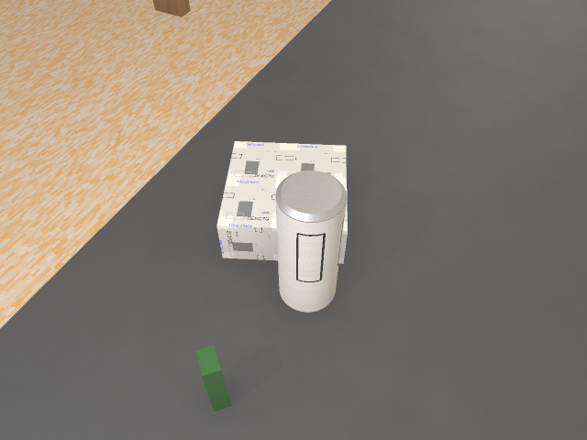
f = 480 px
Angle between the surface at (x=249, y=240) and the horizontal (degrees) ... 90
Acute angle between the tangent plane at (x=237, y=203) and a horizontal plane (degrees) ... 0
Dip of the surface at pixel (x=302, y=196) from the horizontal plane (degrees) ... 0
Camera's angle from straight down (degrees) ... 41
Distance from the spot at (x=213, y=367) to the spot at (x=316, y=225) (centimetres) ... 12.2
